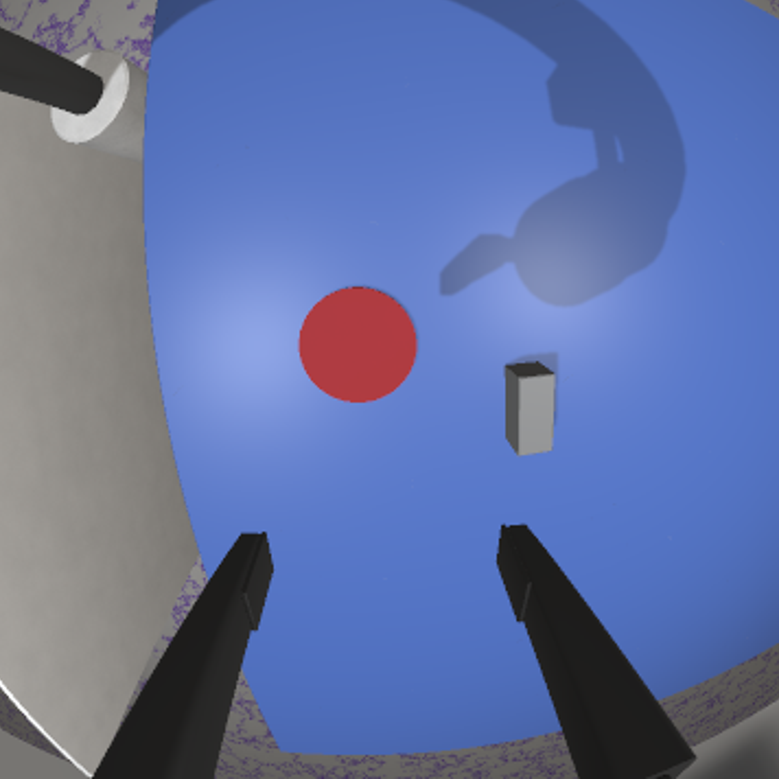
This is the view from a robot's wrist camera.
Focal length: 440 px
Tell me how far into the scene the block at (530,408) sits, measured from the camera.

I'd say 12.9 in.

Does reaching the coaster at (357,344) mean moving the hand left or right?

Left!

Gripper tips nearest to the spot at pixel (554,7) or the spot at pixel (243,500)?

The nearer one: the spot at pixel (243,500).

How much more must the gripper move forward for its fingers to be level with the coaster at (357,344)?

Approx. 9.2 in.

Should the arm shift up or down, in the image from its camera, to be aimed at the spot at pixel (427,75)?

Up.

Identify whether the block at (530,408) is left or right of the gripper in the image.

My answer: right.

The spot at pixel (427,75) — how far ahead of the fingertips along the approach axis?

9.5 in more.

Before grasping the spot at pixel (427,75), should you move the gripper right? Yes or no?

Yes

